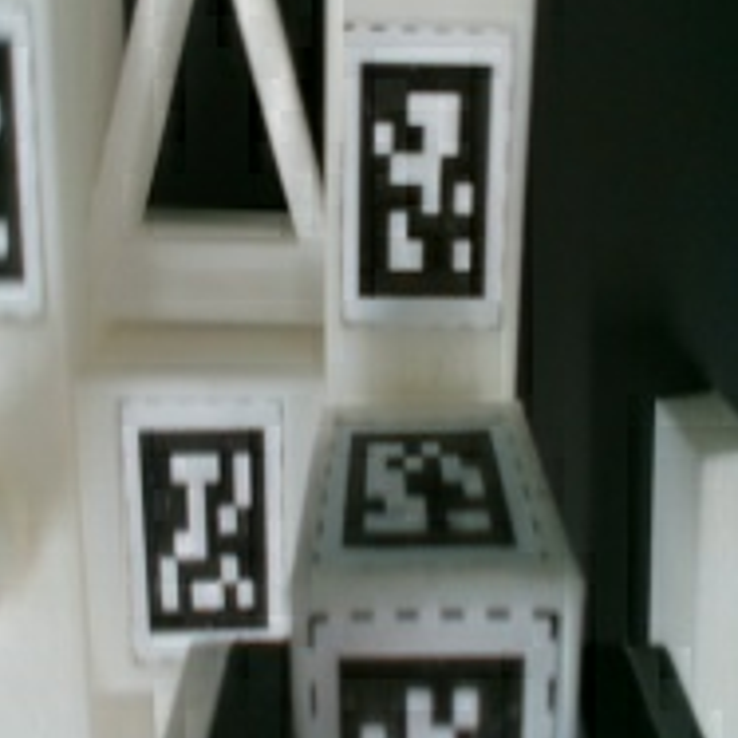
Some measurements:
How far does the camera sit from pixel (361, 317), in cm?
9.7 cm

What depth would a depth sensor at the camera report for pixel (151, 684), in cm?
10.5 cm

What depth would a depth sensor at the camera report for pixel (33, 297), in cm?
9.5 cm

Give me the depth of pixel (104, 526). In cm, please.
10.1 cm

